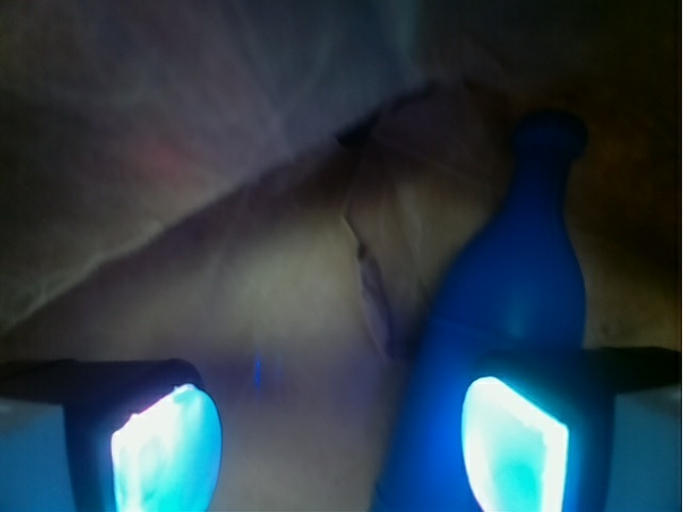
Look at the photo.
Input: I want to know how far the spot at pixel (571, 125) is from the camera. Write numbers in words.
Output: Nine centimetres.
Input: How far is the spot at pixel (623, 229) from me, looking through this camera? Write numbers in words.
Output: Nine centimetres.
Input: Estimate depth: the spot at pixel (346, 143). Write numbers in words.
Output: Ten centimetres.
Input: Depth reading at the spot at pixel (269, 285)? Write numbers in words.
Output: Nine centimetres.
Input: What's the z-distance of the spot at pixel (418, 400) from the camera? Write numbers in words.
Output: Eight centimetres.
